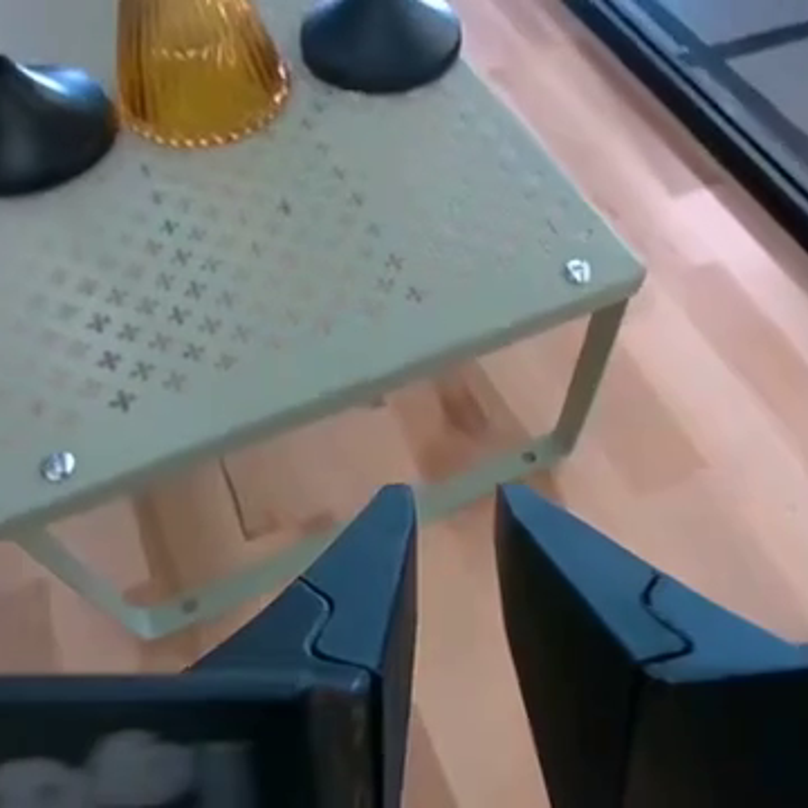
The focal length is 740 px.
how much further does the gripper need to advance to be level with the black holder located at (375, 43)
(in mm)
around 227 millimeters
The black holder located at (375, 43) is on the left or the right of the end effector?
left
